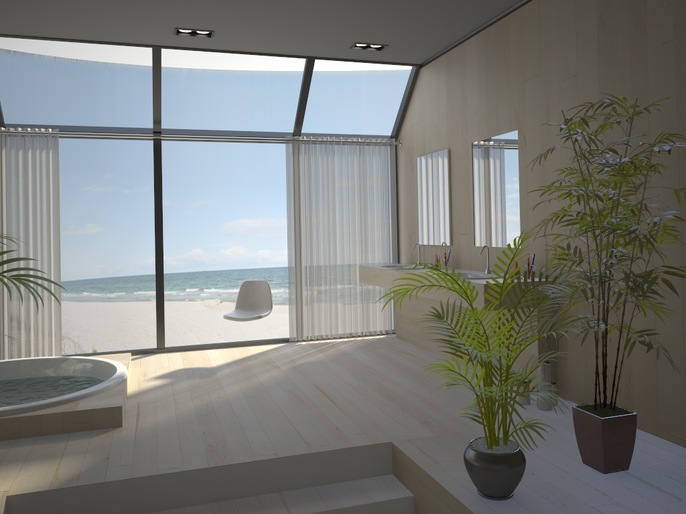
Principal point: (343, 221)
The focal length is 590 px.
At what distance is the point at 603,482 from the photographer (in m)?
2.62

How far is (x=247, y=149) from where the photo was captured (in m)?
16.1

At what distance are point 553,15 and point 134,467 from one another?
3678 millimetres

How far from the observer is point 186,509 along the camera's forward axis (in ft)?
9.23

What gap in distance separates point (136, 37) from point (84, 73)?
11.3 m

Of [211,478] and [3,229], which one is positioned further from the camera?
[3,229]

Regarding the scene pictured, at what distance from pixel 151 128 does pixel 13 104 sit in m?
10.3

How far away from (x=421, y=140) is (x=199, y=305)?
37.2 ft

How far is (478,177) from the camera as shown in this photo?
4.87 meters

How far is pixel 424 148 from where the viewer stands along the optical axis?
581cm

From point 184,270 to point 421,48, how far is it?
11818mm

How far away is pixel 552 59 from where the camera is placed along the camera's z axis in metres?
3.95

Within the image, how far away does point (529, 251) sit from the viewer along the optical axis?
4.22m

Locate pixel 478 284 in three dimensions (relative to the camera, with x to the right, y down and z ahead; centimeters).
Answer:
(89, 41, 387)

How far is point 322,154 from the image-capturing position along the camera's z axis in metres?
6.09

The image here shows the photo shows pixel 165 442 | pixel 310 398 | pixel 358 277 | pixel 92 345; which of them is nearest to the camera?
pixel 165 442

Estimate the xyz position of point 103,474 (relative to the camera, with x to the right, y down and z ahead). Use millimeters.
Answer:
(-1143, 1207, 2829)

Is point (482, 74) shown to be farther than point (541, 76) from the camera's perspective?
Yes

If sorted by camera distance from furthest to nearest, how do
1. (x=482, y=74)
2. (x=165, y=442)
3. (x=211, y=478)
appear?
(x=482, y=74), (x=165, y=442), (x=211, y=478)

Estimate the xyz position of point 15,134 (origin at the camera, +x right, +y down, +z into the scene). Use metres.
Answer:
(-2.91, -0.77, 5.26)

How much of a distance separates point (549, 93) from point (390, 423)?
239 centimetres

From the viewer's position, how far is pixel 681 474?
8.81 ft

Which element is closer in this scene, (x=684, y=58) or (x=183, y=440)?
(x=684, y=58)
